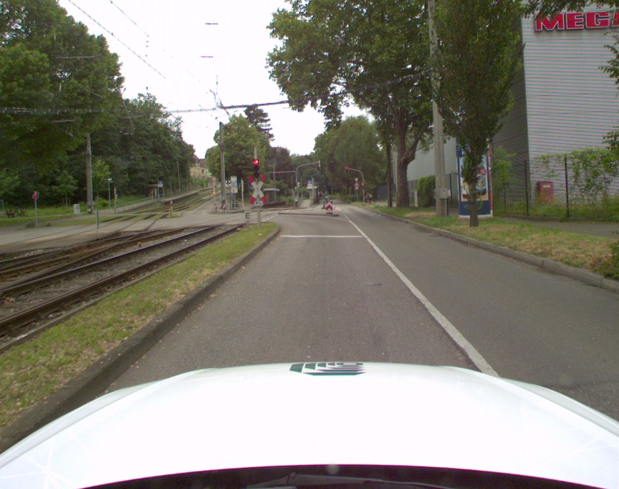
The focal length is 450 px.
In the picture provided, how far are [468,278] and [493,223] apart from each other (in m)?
9.95

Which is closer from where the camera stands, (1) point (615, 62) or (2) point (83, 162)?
(1) point (615, 62)

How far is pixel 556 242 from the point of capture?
1083cm

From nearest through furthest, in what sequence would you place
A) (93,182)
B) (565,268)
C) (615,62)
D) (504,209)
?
(615,62)
(565,268)
(504,209)
(93,182)

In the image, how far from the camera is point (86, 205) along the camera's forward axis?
65283 mm

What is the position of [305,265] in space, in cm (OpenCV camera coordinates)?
(-7, 41, 971)

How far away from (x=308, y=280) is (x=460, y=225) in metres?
11.0

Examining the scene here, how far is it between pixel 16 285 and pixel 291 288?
18.0ft

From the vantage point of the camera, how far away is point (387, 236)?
16274 mm

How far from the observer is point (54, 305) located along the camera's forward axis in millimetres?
7018

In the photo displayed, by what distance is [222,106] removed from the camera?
21.8 meters

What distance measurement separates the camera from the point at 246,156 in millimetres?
68831

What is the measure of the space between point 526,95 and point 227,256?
894 inches

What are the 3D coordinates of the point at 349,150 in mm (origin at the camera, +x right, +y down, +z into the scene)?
(7065, -16237, 76713)

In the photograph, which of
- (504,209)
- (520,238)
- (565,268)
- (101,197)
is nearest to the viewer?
(565,268)

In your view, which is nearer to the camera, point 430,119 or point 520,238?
point 520,238

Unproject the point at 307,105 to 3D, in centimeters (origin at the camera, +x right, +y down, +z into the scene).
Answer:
(-10, -813, 2578)

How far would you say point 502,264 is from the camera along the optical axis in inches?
381

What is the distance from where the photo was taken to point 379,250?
39.4 ft

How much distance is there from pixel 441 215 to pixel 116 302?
1864cm

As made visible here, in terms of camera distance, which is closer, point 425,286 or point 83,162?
point 425,286

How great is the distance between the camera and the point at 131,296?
6.56 meters

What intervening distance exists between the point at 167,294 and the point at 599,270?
22.2 feet
